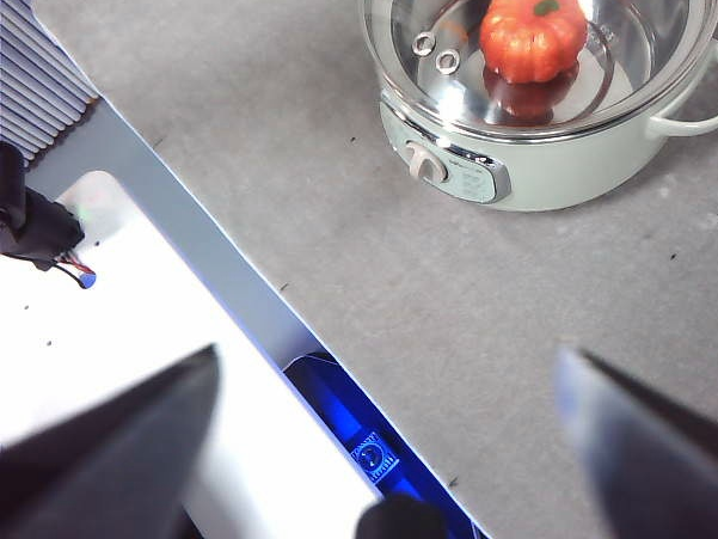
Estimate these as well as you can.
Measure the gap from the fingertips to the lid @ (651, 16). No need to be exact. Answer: 395mm
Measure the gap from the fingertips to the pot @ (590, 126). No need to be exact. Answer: 257mm
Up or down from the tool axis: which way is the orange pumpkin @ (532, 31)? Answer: up
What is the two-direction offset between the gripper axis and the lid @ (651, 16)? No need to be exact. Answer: 197mm to the right and 90mm up
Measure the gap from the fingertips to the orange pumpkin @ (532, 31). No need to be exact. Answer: 347mm
